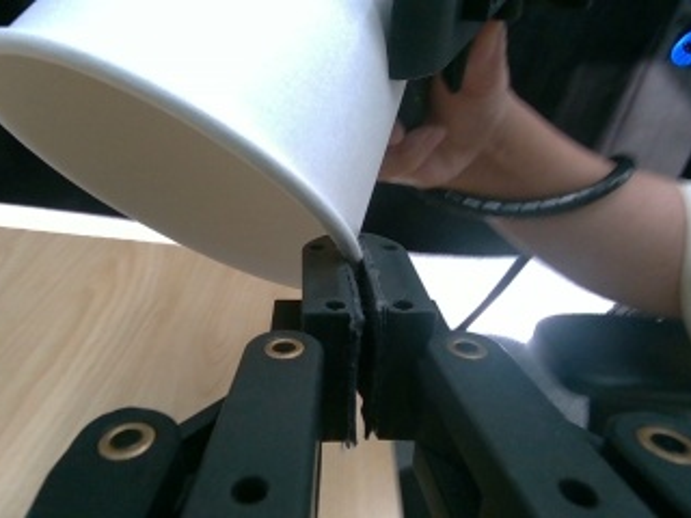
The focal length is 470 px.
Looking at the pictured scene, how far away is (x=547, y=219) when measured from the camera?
0.969ft

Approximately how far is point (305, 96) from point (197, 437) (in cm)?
6.2

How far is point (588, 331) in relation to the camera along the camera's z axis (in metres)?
0.39

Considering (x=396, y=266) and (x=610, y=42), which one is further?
(x=610, y=42)

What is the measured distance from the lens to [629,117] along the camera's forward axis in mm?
1242

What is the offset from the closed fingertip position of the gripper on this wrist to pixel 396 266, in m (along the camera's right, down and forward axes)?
(0.010, -0.005, -0.016)

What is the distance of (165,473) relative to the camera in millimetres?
52

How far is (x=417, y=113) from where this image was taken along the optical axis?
0.21m

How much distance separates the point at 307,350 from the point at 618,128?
1418mm

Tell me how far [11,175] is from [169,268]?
896 mm

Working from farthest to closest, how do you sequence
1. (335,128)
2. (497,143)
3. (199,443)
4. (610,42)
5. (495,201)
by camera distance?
1. (610,42)
2. (495,201)
3. (497,143)
4. (335,128)
5. (199,443)

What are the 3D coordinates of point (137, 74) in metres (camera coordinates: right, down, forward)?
(-0.034, -0.030, 0.072)

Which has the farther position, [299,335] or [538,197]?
[538,197]

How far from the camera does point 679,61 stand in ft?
3.85

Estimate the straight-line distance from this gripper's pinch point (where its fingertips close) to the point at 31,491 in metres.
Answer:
0.24

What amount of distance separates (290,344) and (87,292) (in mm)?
377

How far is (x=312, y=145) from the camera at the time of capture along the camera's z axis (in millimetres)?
88

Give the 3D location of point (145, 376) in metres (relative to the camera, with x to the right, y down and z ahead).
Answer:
(-0.140, 0.083, 0.316)

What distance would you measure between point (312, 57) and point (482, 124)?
6.07 inches

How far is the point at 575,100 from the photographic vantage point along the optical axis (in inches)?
47.87

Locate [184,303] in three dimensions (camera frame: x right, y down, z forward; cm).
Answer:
(-13.8, 3.8, 39.0)

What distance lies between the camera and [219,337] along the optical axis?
0.36m

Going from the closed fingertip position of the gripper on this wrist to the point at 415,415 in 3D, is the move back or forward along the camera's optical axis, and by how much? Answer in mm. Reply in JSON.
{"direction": "back", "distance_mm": 29}

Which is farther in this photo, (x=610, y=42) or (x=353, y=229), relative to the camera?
(x=610, y=42)

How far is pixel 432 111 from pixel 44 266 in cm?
37.9

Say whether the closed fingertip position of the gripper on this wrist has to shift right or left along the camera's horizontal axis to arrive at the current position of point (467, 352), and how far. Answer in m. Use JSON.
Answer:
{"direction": "right", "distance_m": 0.019}

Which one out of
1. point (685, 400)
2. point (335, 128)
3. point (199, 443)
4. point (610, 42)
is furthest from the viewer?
point (610, 42)
